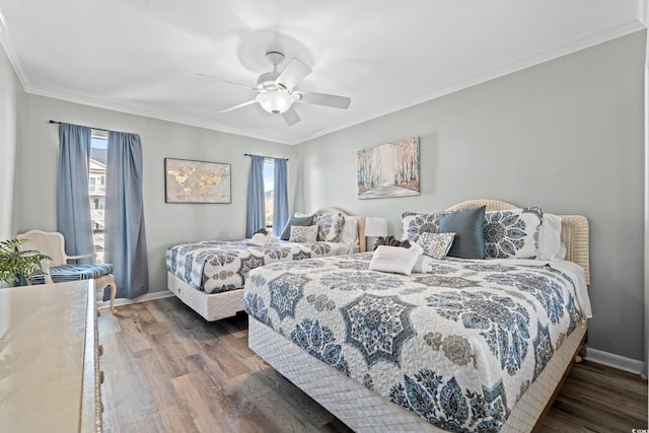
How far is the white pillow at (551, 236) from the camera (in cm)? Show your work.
Edge pixels: (551, 213), (551, 260)
Physical size ≈ 36.8 cm
Size in the image = 260 - 213 = 47 px
Focal length ≈ 310 px
Distance from the camera = focal length * physical size / size in the image = 310 * 36.8 / 47 = 242.7 cm
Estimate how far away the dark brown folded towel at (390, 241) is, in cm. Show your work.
Edge pixels: (374, 244), (410, 243)
Physical size ≈ 26.7 cm
Size in the image = sqrt((410 - 374)^2 + (244 - 243)^2) = 36 px
Distance from the camera = focal length * physical size / size in the image = 310 * 26.7 / 36 = 229.9 cm
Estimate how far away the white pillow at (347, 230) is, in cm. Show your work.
Edge pixels: (348, 216), (348, 244)
Physical size ≈ 39.8 cm
Size in the image = 244 - 216 = 28 px
Distance from the camera = focal length * physical size / size in the image = 310 * 39.8 / 28 = 440.6 cm
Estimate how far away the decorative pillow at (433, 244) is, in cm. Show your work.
Edge pixels: (415, 242), (453, 242)
Physical size ≈ 32.8 cm
Size in the image = 453 - 415 = 38 px
Distance from the camera = focal length * physical size / size in the image = 310 * 32.8 / 38 = 267.6 cm
